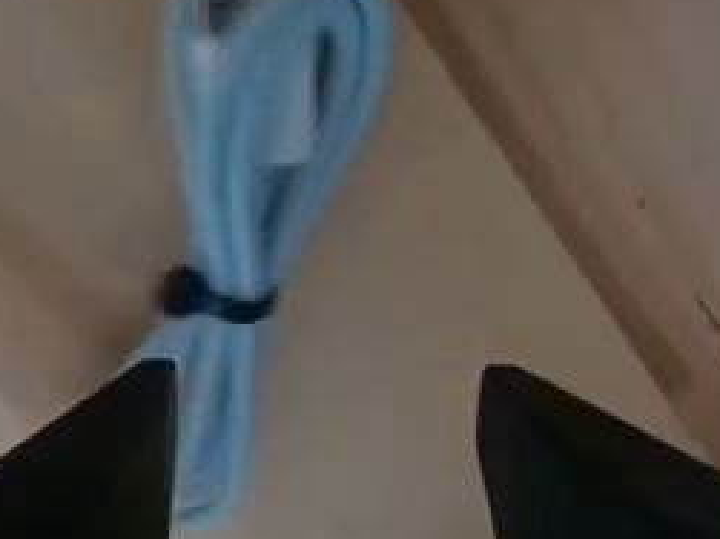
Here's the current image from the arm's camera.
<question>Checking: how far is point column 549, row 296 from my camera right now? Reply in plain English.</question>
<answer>From the lens, point column 549, row 296 is about 15.5 cm away.</answer>
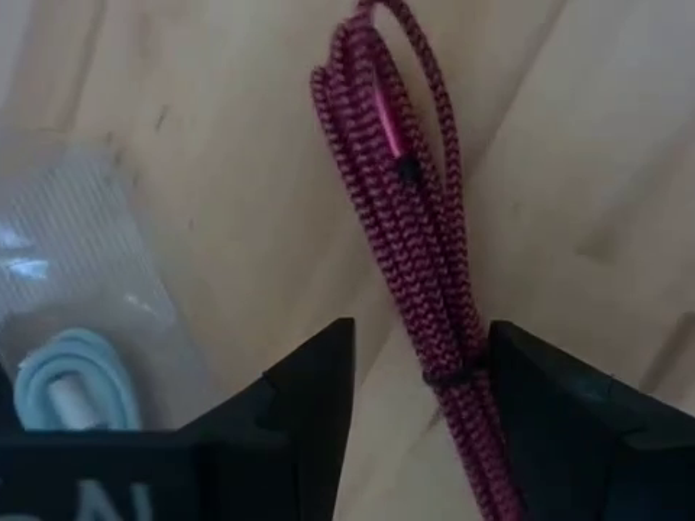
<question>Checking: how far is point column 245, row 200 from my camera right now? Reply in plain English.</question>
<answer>From the lens, point column 245, row 200 is about 13.4 cm away.</answer>
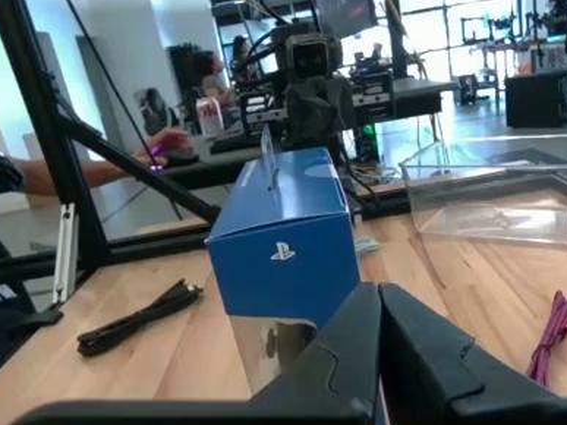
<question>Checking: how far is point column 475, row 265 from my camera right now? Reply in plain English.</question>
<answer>From the lens, point column 475, row 265 is about 51.1 cm away.</answer>
